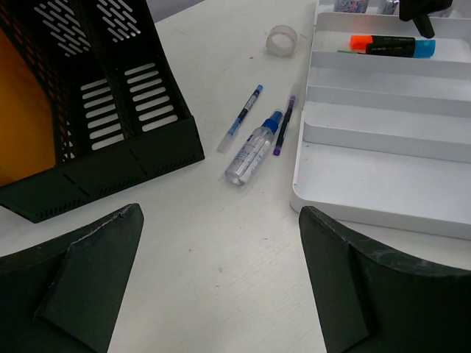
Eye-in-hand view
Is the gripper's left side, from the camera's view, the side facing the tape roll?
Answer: No
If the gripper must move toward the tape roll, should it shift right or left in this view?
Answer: Right
